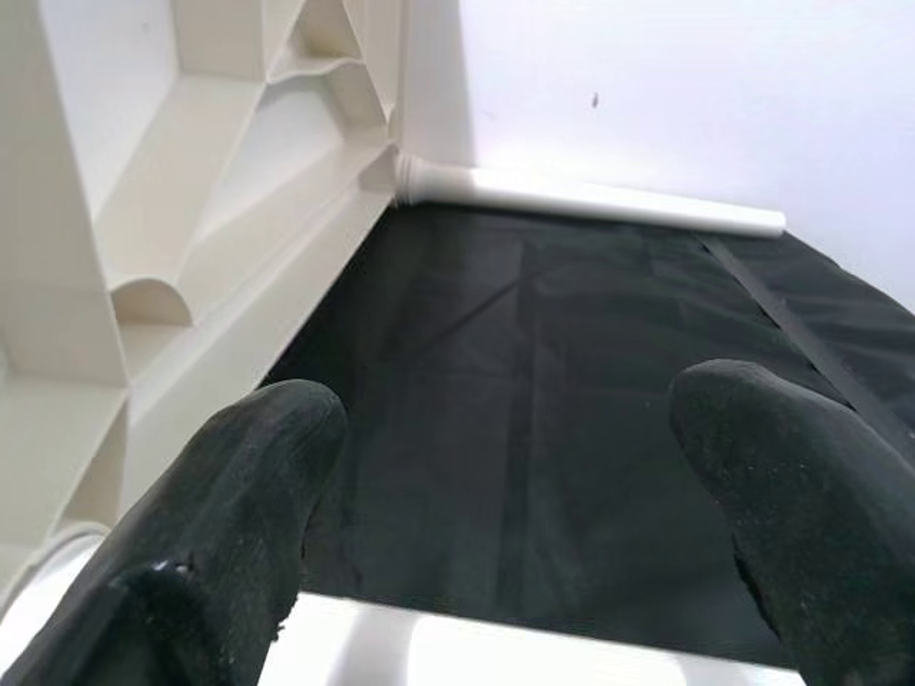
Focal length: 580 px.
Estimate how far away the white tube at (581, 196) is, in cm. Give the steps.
Actual size ≈ 41.0 cm
Edges: (398, 179), (784, 215)
Apparent size = √((784 - 398)² + (215 - 179)²) = 388 px
Distance = focal length × actual size / apparent size = 580 × 41.0 / 388 = 61.3 cm
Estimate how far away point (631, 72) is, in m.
0.551
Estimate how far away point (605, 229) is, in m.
0.634
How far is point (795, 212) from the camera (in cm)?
59.9
